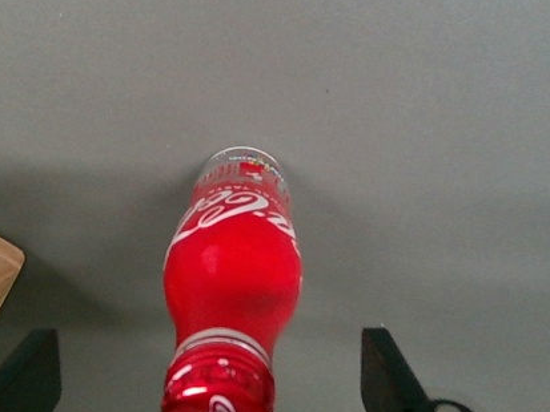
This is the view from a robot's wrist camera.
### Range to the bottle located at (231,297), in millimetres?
163 mm

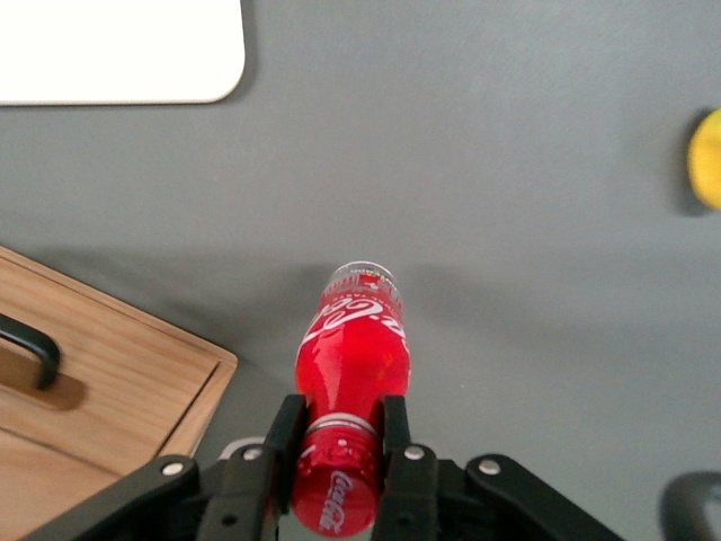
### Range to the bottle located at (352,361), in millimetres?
168 mm

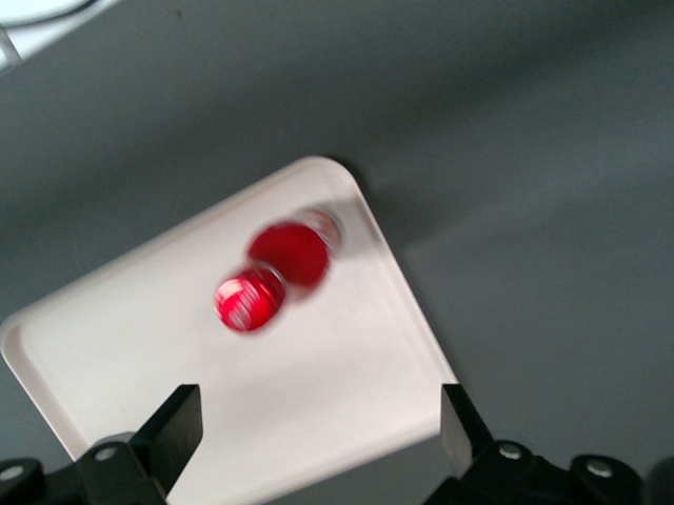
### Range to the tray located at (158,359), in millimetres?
378 mm

